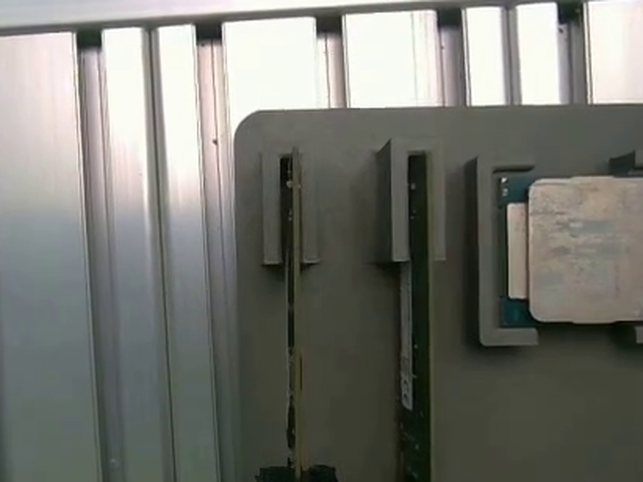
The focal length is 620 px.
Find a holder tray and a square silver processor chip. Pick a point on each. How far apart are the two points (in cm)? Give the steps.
Holder tray: pixel (542, 426), depth ≈ 19.5 cm
Square silver processor chip: pixel (589, 248), depth ≈ 18.0 cm
Offset across the image ≈ 5.7 cm
Depth offset = 19.5 - 18.0 = 1.5 cm
Total distance = √(offset across the image² + depth offset²) = √(5.7² + 1.5²) = 5.9 cm
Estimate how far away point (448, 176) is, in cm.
19.4
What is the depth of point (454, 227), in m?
0.193
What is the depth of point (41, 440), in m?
0.207
